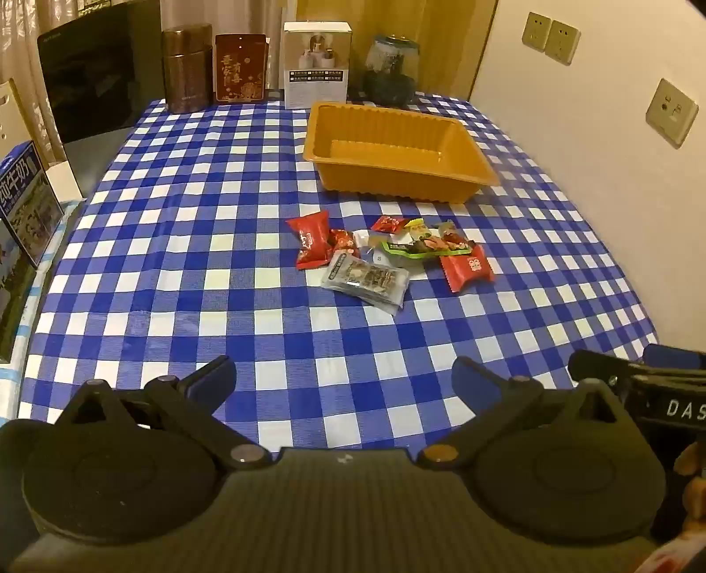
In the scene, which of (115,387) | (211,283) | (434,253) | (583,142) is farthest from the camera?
(583,142)

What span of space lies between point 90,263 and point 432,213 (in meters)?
0.463

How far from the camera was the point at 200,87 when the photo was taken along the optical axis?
1.836 ft

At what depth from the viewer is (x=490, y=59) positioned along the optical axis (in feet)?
2.204

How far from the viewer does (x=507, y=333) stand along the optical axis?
1.076ft

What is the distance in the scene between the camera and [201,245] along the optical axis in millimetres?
362

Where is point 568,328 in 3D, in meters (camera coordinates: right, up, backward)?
(0.282, -0.063, -0.340)

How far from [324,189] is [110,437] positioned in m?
0.436

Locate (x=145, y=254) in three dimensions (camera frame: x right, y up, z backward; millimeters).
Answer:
(-236, 28, -340)

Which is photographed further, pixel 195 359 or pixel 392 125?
pixel 392 125

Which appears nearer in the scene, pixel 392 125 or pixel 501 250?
pixel 501 250

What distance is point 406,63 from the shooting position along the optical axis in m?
0.608

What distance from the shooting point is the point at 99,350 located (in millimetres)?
256

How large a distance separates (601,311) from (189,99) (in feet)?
2.748

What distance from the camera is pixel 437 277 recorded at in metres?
0.370

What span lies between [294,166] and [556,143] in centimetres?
53.9

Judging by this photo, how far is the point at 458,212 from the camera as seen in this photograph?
45.6cm

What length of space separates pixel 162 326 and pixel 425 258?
302mm

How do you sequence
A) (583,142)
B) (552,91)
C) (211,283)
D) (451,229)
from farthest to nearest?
(552,91) → (583,142) → (451,229) → (211,283)

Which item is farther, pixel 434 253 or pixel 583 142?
pixel 583 142

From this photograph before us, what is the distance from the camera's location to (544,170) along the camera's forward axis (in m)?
0.597

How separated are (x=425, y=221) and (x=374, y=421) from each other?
0.278 meters

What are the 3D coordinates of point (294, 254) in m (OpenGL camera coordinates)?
(-0.057, 0.028, -0.372)
